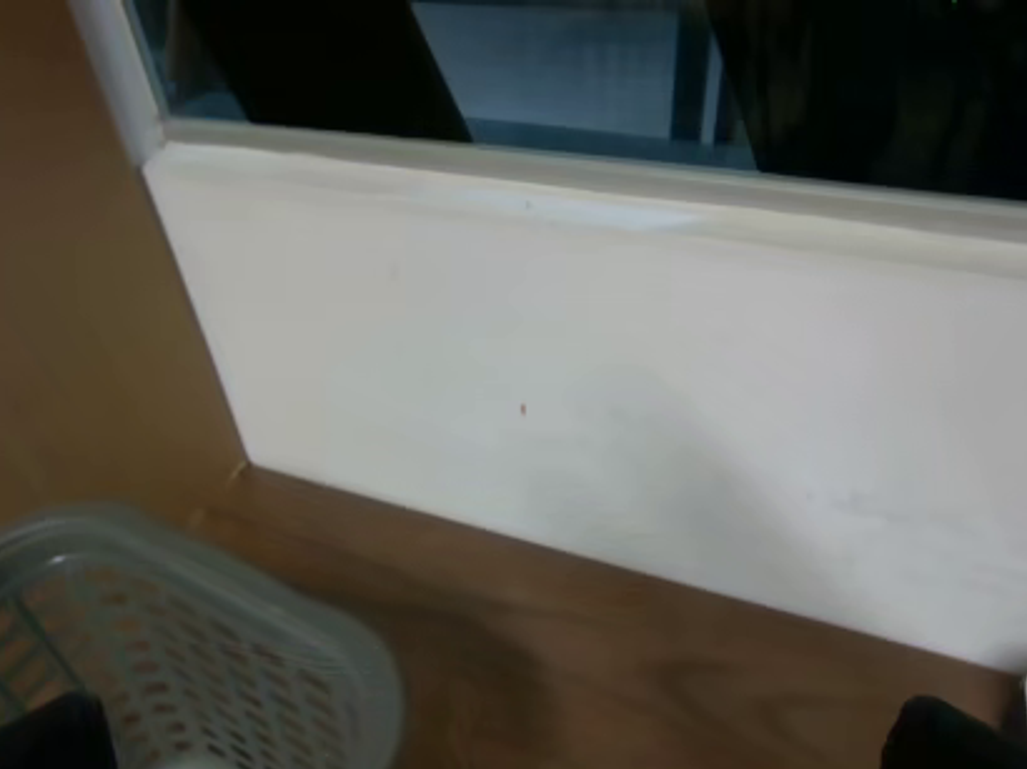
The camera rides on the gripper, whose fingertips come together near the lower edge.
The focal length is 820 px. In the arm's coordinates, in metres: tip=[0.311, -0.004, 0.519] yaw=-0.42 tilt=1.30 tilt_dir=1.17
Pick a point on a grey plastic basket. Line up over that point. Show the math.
Grey plastic basket: pixel (244, 680)
Going straight down, the gripper lands: below the picture
Error right in the picture ≈ -0.169 m
Error up in the picture ≈ 0.232 m
Picture right, in the arm's axes = (cos(yaw), sin(yaw)) = (cos(-0.42), sin(-0.42)) = (0.913, -0.408)
Picture up, in the arm's axes = (-sin(yaw), cos(yaw)) = (0.408, 0.913)
Move = error right × picture right + error up × picture up = -0.169 × (0.913, -0.408) + 0.232 × (0.408, 0.913) = (-0.060, 0.281) m
Goal = tip + move = (0.311, -0.004) + (-0.060, 0.281) = (0.251, 0.277) m
Length of the move = √((-0.060)² + 0.281²) = 0.287 m
Already lined up (within 0.02 m)? 0.287 ≥ 0.02, so no
